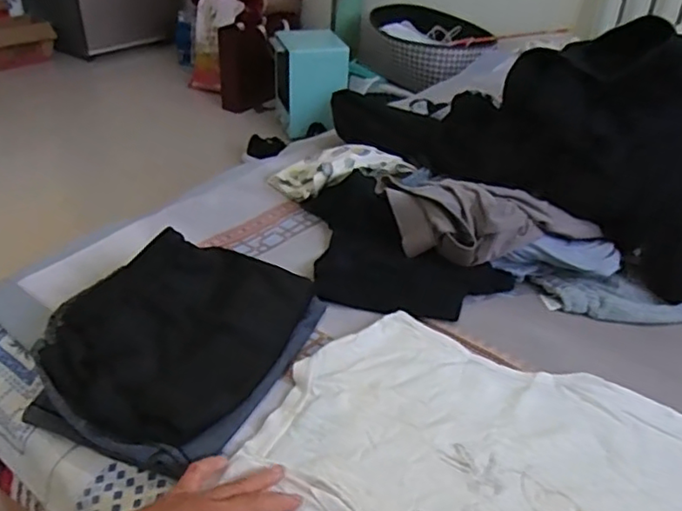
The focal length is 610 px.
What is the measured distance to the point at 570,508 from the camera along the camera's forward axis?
1.778ft

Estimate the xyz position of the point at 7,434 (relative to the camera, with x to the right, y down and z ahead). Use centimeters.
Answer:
(-35.5, 19.0, 65.1)

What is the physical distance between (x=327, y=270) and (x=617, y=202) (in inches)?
15.28

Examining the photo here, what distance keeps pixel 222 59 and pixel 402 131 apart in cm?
178.7

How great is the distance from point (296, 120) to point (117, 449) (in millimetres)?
1849

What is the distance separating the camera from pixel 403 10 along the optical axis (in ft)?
7.533

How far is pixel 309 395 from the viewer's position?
63.1cm

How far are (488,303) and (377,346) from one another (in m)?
0.183

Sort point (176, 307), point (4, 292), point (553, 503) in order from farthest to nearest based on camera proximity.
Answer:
point (4, 292) > point (176, 307) > point (553, 503)

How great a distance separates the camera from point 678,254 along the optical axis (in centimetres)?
78.4

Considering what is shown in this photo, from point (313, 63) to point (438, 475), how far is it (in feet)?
6.091

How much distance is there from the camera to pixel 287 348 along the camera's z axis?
2.244ft

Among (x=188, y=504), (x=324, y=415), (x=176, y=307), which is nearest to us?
(x=188, y=504)

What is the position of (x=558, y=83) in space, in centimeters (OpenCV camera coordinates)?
(28.7, -22.6, 80.7)

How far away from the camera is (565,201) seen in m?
0.815

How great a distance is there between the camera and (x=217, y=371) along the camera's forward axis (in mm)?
629

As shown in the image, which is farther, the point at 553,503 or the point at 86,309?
the point at 86,309

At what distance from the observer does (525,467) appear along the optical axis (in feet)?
1.880

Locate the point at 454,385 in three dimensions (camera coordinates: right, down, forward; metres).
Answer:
(0.121, 0.139, 0.653)

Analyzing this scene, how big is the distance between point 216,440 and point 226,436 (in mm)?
13

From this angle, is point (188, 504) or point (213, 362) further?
point (213, 362)

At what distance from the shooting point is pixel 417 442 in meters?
0.591

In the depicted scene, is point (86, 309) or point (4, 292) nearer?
point (86, 309)
